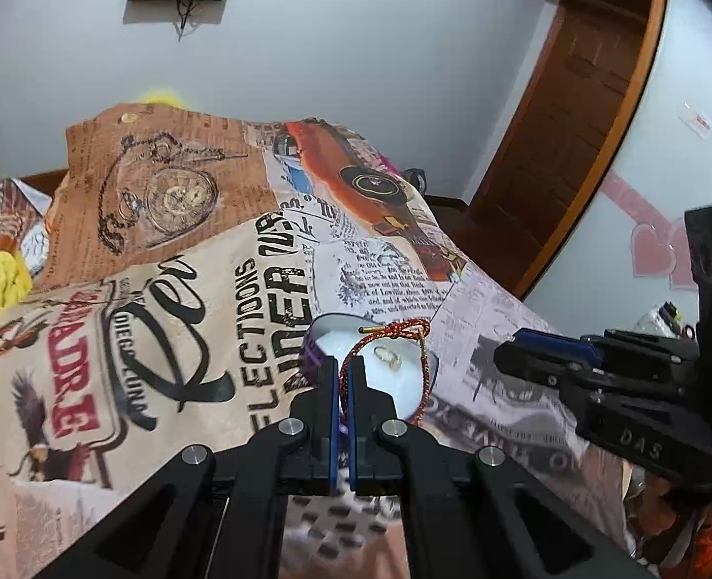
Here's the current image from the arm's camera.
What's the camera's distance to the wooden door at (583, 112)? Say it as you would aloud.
one thousand two hundred eighty-three millimetres

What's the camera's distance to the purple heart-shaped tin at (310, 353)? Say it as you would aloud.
two hundred six millimetres

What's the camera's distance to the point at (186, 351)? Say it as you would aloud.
two hundred eighteen millimetres

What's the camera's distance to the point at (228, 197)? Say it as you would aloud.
four hundred fifty-three millimetres

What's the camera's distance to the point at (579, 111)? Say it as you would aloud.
one thousand three hundred three millimetres

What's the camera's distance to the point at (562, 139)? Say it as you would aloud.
one thousand four hundred fifty-eight millimetres

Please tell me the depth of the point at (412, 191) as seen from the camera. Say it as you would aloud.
seven hundred thirty-five millimetres

